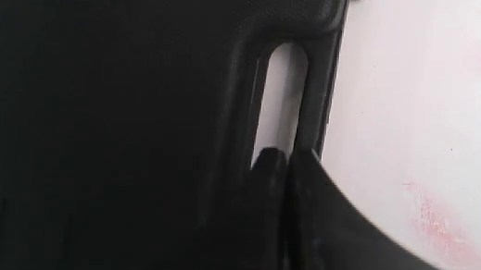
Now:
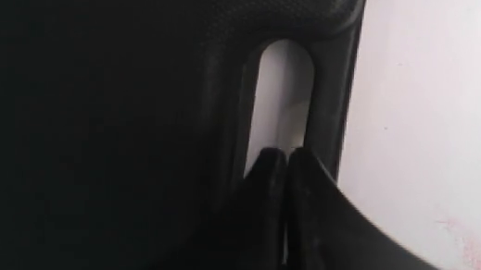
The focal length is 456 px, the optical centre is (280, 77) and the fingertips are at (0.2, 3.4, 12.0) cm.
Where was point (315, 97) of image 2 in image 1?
[307, 86]
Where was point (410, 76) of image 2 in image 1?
[380, 73]
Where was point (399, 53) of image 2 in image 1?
[373, 56]
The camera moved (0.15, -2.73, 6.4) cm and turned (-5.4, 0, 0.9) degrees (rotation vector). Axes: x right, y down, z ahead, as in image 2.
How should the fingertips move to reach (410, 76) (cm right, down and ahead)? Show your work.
In image 1: (380, 73)
Lens distortion: small
With the camera's turn undone = (380, 73) rotated by (5.4, 0, -0.9) degrees = (380, 28)
Parallax in y = 28 - 76 = -48 px
Pixels from centre = 28 - 77 = -49 px
Depth = (focal length * move down - pixels from centre * move ahead) / parallax = (456 * (-2.73) - (-49) * 6.4) / (-48) = (-1244.88 - (-313.6)) / (-48) = -931.28 / (-48) = 19.4 cm
Right of the camera = (x - centre x) * depth / focal length = (410 - 280) * 19.4 / 456 = 5.5 cm
Down from the camera = (y - centre y) * depth / focal length = (76 - 77) * 19.4 / 456 = 0.0 cm
Offset = (right, down, depth) - fingertips = (5.5, 0.0, 19.4) - (0.2, 3.4, 12.0) = (5.3, -3.4, 7.4) cm
Is that point where the fingertips would close? no
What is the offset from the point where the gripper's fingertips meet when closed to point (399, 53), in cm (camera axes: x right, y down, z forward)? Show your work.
In image 1: (373, 56)
Lens distortion: small
With the camera's turn undone = (373, 56) rotated by (5.4, 0, -0.9) degrees = (373, 11)
Parallax in y = 11 - 53 = -42 px
Pixels from centre = 11 - 77 = -66 px
Depth = (focal length * move down - pixels from centre * move ahead) / parallax = (456 * (-2.73) - (-66) * 6.4) / (-42) = (-1244.88 - (-422.4)) / (-42) = -822.48 / (-42) = 19.6 cm
Right of the camera = (x - centre x) * depth / focal length = (399 - 280) * 19.6 / 456 = 5.1 cm
Down from the camera = (y - centre y) * depth / focal length = (53 - 77) * 19.6 / 456 = -1.0 cm
Offset = (right, down, depth) - fingertips = (5.1, -1.0, 19.6) - (0.2, 3.4, 12.0) = (4.9, -4.4, 7.6) cm
Is that point where the fingertips would close? no
